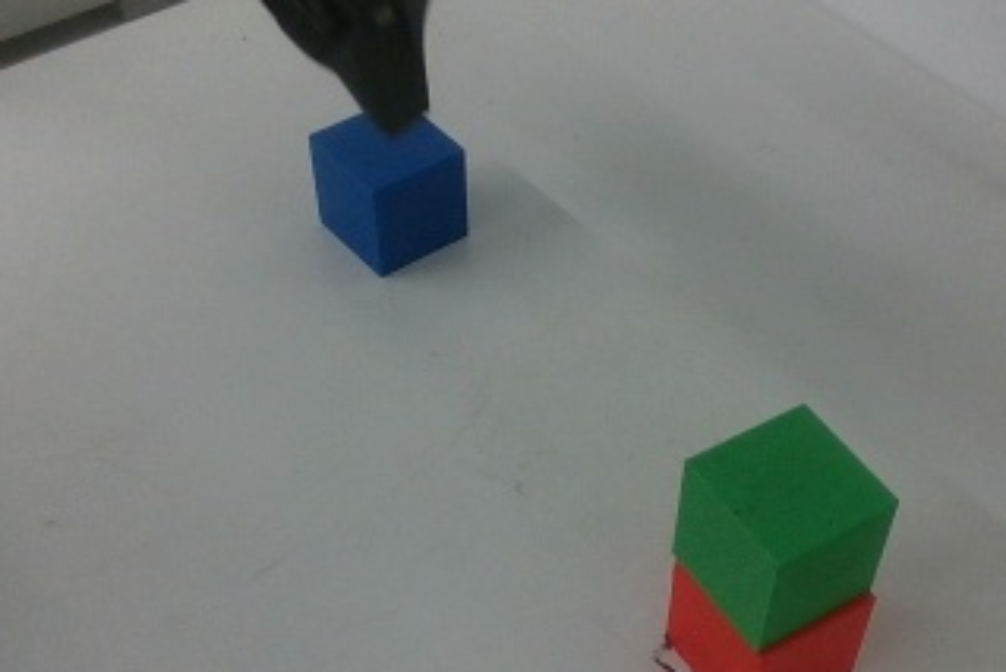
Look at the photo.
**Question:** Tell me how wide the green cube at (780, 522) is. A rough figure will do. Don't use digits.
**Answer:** Seven centimetres

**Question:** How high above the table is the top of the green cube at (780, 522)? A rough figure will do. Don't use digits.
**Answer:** Eleven centimetres

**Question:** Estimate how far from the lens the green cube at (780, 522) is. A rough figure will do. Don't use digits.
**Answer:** Forty-four centimetres

